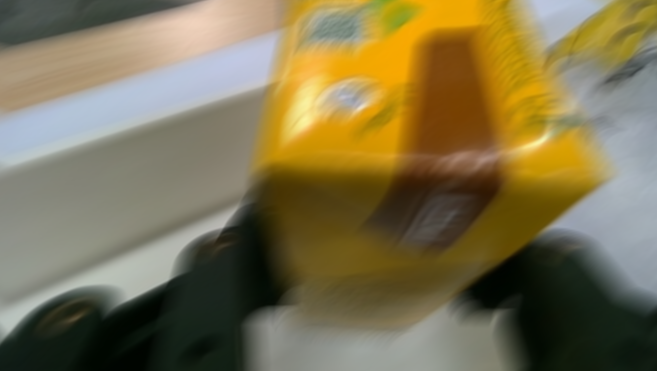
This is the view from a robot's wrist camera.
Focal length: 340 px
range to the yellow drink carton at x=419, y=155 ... 45 millimeters
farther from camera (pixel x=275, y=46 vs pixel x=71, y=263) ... pixel x=275, y=46
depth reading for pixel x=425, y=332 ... 193 millimeters
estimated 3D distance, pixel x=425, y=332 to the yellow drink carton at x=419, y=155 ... 178 millimeters
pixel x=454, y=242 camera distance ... 58 millimeters
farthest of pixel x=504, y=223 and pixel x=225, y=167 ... pixel x=225, y=167
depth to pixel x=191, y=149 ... 152 millimeters
